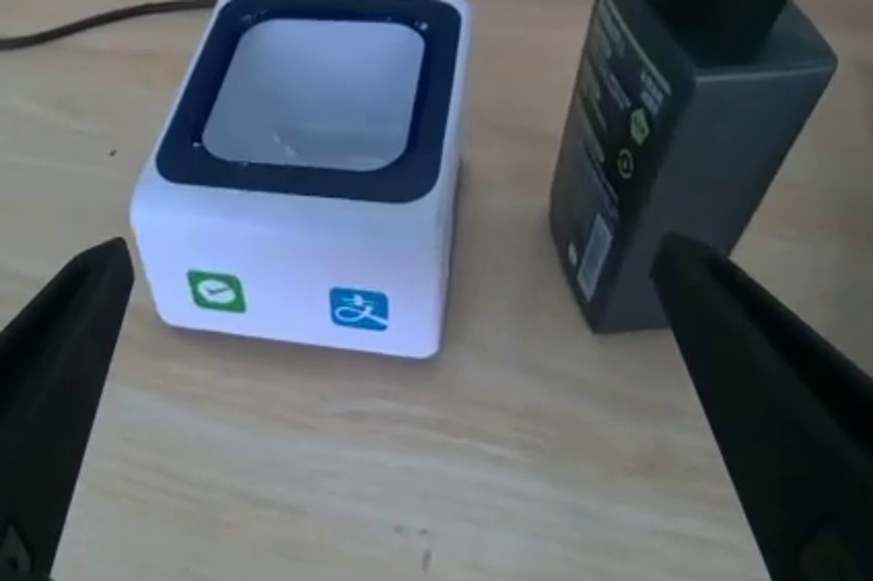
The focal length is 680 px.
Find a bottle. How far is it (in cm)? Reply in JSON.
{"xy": [709, 58], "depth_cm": 14.7}
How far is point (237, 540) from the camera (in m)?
0.19
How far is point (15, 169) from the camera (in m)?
0.29
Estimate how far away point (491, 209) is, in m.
0.26
